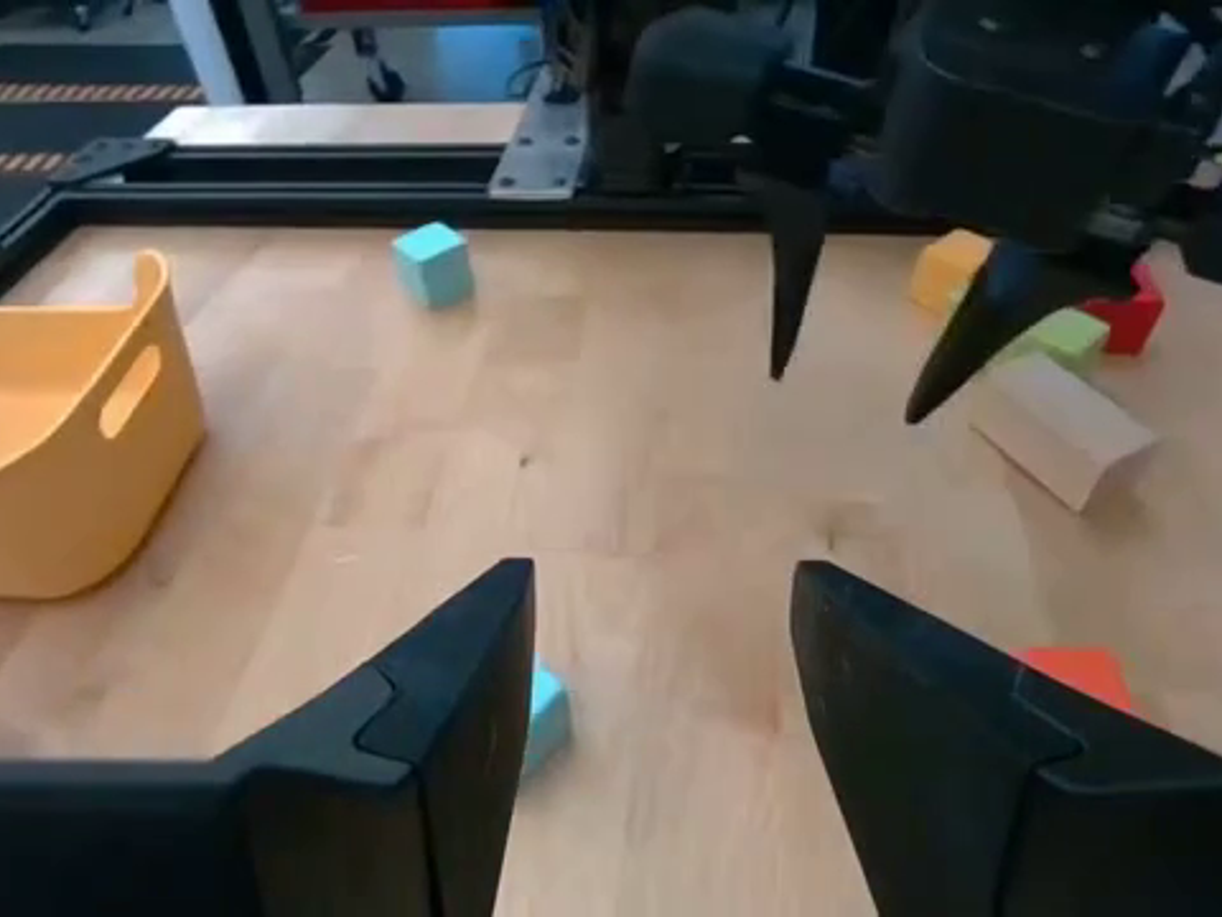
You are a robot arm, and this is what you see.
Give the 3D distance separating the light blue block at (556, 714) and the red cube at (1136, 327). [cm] 31.9 cm
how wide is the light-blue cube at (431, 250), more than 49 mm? no
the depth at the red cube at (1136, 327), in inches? 14.7 in
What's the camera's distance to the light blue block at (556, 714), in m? 0.254 m
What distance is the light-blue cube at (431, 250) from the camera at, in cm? 42.6 cm
